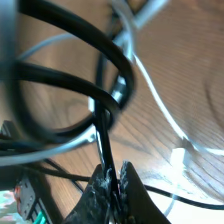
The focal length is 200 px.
How far do the arm's fingertips sit from the small white plug at [180, 156], in cm? 15.4 centimetres, roughly.
